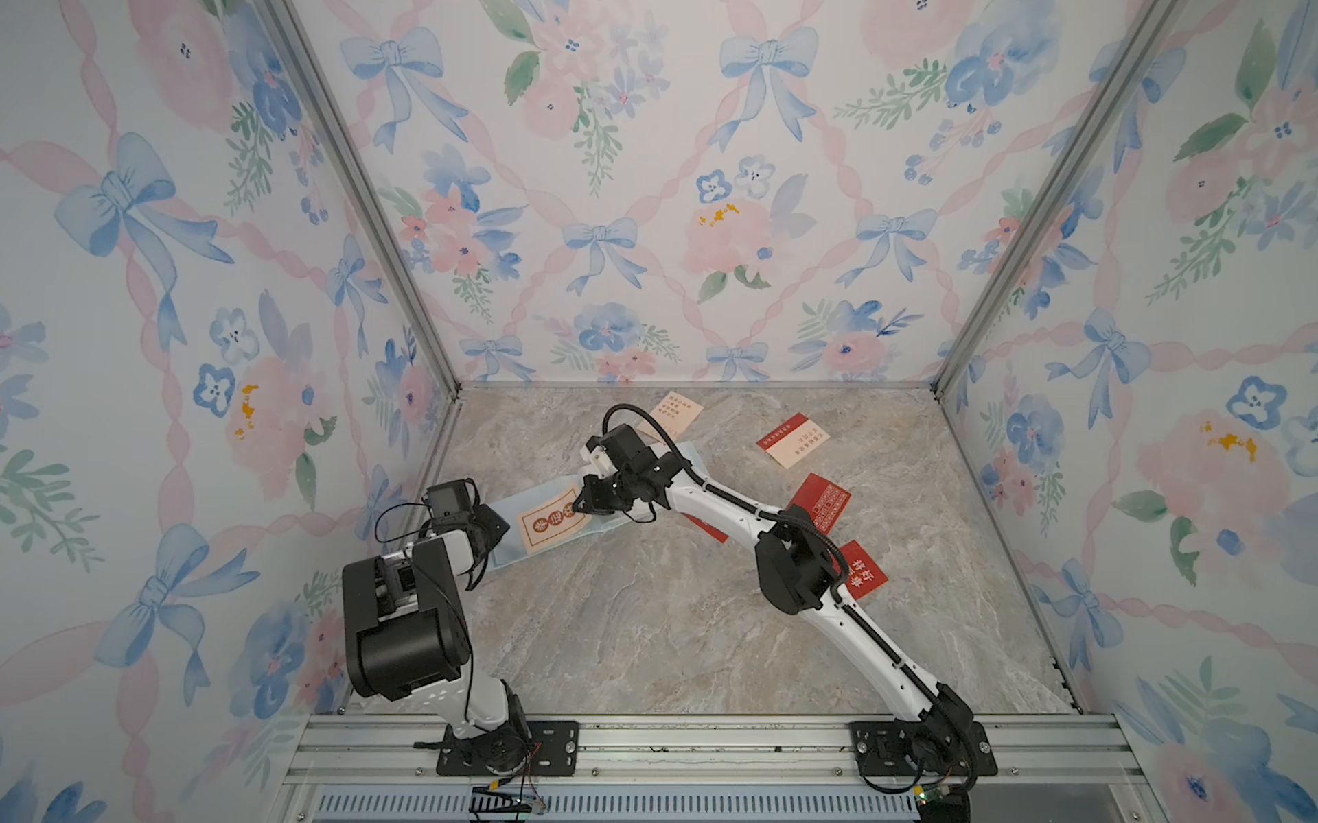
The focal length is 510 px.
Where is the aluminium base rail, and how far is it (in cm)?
(314, 751), 76.5 cm
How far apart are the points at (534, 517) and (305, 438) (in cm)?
39.8
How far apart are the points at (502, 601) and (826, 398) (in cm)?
82.9
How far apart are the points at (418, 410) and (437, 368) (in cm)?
11.3
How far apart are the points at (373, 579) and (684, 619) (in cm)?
53.0
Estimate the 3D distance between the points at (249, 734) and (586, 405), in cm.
78.9
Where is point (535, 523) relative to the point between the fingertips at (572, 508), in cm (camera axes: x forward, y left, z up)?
0.5, 7.4, -3.0
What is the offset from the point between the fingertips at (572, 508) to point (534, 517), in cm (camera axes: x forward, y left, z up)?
1.3, 7.7, -1.9
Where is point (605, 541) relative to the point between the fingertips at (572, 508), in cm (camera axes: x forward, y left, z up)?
-1.1, -6.3, -6.1
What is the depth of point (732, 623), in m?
0.879
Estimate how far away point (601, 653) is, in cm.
84.7
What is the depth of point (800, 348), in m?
1.191
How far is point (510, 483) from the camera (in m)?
1.054
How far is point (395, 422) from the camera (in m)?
1.032
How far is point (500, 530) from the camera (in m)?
0.890
